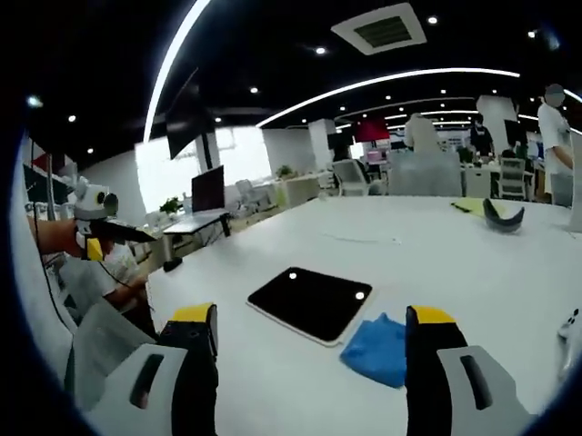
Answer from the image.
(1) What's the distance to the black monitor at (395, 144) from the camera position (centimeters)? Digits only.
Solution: 599.9
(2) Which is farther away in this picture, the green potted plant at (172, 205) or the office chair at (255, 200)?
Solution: office chair
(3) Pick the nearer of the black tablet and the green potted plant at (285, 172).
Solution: black tablet
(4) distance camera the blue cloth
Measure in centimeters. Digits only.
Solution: 20.2
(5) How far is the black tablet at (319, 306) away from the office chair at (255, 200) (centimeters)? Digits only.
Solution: 414.3
